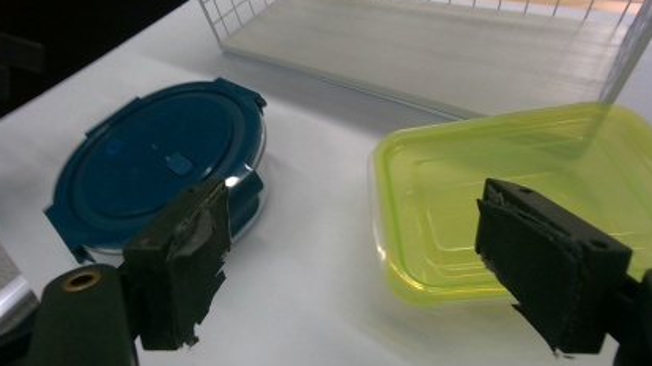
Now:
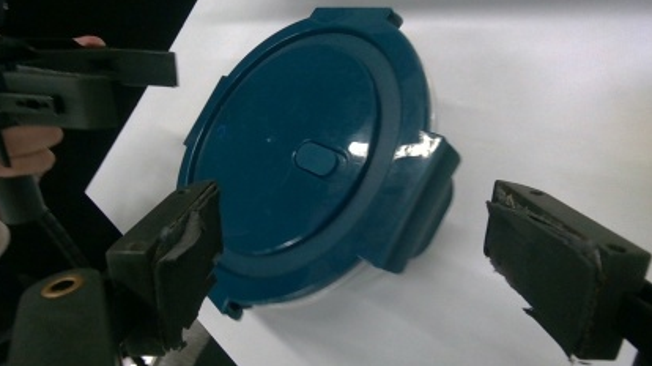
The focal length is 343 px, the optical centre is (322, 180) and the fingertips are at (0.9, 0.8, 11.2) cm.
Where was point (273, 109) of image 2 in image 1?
[164, 128]
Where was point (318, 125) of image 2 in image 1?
[189, 145]
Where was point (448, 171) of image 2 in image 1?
[253, 192]
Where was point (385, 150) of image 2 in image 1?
[222, 170]
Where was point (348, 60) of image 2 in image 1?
[223, 114]
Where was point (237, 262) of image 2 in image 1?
[97, 219]
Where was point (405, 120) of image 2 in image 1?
[240, 157]
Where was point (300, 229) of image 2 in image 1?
[153, 204]
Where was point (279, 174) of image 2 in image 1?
[153, 170]
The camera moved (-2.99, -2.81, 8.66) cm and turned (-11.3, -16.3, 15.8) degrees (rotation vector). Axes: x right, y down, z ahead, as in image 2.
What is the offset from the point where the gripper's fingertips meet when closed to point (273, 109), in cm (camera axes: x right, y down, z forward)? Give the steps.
Same point in image 1: (164, 128)
Lens distortion: small, but the point shifts too little to triangulate reliably
Depth by eye ≈ 17.0 cm
Right of the camera = (x - centre x) × depth / focal length = (273 - 322) × 17.0 / 343 = -2.4 cm
Down from the camera = (y - centre y) × depth / focal length = (109 - 180) × 17.0 / 343 = -3.5 cm
From the fingertips = (right, down, depth) - fingertips = (-2.4, -3.5, 17.0) - (0.9, 0.8, 11.2) = (-3.3, -4.3, 5.8) cm
Between the fingers? no
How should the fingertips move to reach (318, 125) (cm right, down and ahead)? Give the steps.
Same point in image 1: (189, 145)
Lens distortion: small
With the camera's turn undone = (189, 145) rotated by (11.3, 16.3, -15.8) degrees = (276, 103)
Parallax in x = 276 - 318 = -42 px
Pixels from centre = 276 - 322 = -46 px
Depth = (focal length × move right - pixels from centre × move ahead) / parallax = (343 × (-2.99) - (-46) × 8.66) / (-42) = (-1025.57 - (-398.36)) / (-42) = -627.21 / (-42) = 14.9 cm
Right of the camera = (x - centre x) × depth / focal length = (318 - 322) × 14.9 / 343 = -0.2 cm
Down from the camera = (y - centre y) × depth / focal length = (125 - 180) × 14.9 / 343 = -2.4 cm
From the fingertips = (right, down, depth) - fingertips = (-0.2, -2.4, 14.9) - (0.9, 0.8, 11.2) = (-1.1, -3.2, 3.7) cm
Between the fingers? no
